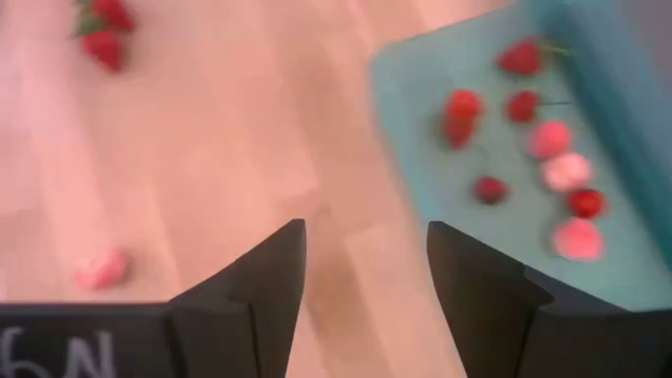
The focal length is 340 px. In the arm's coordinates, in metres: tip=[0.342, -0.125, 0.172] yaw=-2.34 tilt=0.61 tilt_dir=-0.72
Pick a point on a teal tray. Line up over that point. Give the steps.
Teal tray: pixel (431, 64)
Going straight down, the gripper lands at: (355, 263)
Offset right in the picture: about 0.066 m
Offset up in the picture: about 0.161 m
Picture right, in the arm's axes = (cos(yaw), sin(yaw)) = (cos(-2.34), sin(-2.34)) = (-0.696, -0.718)
Picture up, in the arm's axes = (-sin(yaw), cos(yaw)) = (0.718, -0.696)
Move = offset right * picture right + offset up * picture up = 0.066 * (-0.696, -0.718) + 0.161 * (0.718, -0.696) = (0.070, -0.159) m
Goal = tip + move = (0.342, -0.125) + (0.070, -0.159) = (0.412, -0.284) m
Distance to move = sqrt(0.070^2 + (-0.159)^2) = 0.174 m
Lined up to begin with (within 0.02 m)? 0.174 >= 0.02, so no
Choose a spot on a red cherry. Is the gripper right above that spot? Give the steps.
Red cherry: pixel (584, 198)
Going straight down, the gripper lands at: (355, 263)
Offset right in the picture: about 0.181 m
Offset up in the picture: about 0.049 m
Picture right, in the arm's axes = (cos(yaw), sin(yaw)) = (cos(-2.34), sin(-2.34)) = (-0.696, -0.718)
Picture up, in the arm's axes = (-sin(yaw), cos(yaw)) = (0.718, -0.696)
Move = offset right * picture right + offset up * picture up = 0.181 * (-0.696, -0.718) + 0.049 * (0.718, -0.696) = (-0.091, -0.164) m
Goal = tip + move = (0.342, -0.125) + (-0.091, -0.164) = (0.251, -0.289) m
Distance to move = sqrt((-0.091)^2 + (-0.164)^2) = 0.188 m
Lined up (within 0.02 m)? 0.188 >= 0.02, so no
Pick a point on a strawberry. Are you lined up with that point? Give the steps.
Strawberry: pixel (519, 61)
Going straight down, the gripper lands at: (355, 263)
Offset right in the picture: about 0.144 m
Offset up in the picture: about 0.169 m
Picture right, in the arm's axes = (cos(yaw), sin(yaw)) = (cos(-2.34), sin(-2.34)) = (-0.696, -0.718)
Picture up, in the arm's axes = (-sin(yaw), cos(yaw)) = (0.718, -0.696)
Move = offset right * picture right + offset up * picture up = 0.144 * (-0.696, -0.718) + 0.169 * (0.718, -0.696) = (0.021, -0.221) m
Goal = tip + move = (0.342, -0.125) + (0.021, -0.221) = (0.363, -0.346) m
Distance to move = sqrt(0.021^2 + (-0.221)^2) = 0.222 m
Lined up (within 0.02 m)? 0.222 >= 0.02, so no
